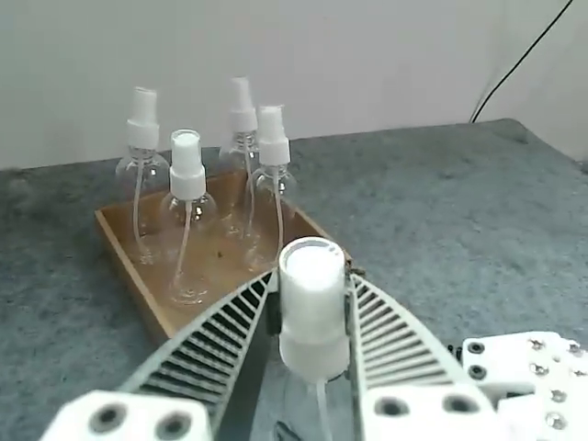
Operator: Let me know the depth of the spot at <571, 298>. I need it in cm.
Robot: Approximately 44.0 centimetres
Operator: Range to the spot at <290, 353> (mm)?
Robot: Approximately 139 millimetres
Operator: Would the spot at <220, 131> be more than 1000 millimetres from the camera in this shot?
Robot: No
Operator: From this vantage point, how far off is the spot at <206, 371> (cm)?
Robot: Approximately 9.3 centimetres
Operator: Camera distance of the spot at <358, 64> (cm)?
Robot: Approximately 61.1 centimetres
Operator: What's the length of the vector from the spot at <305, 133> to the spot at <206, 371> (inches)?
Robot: Approximately 23.2 inches
